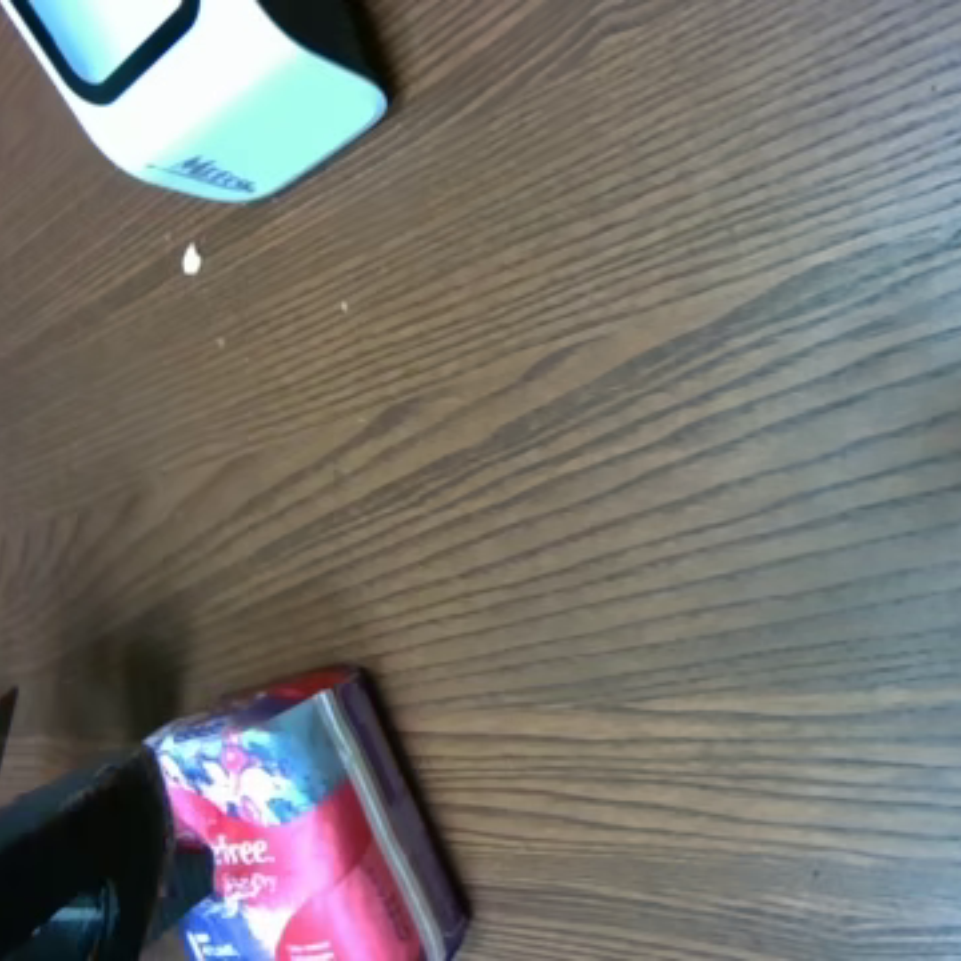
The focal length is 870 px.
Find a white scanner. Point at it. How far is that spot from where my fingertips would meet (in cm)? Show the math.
Where the fingertips would meet: at (580, 795), depth ~ 9.5 cm
White scanner: at (220, 89), depth ~ 25.9 cm
Ahead = object depth - fingertip depth = 25.9 - 9.5 = 16.4 cm
Right of the fingertips ~ -10.9 cm
Down from the fingertips ~ -15.2 cm
Distance = sqrt(ahead**2 + right**2 + down**2) = sqrt(16.4**2 + (-10.9)**2 + (-15.2)**2) = 24.9 cm
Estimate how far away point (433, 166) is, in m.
0.292
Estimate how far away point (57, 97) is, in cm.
39.4
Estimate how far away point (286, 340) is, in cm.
34.5
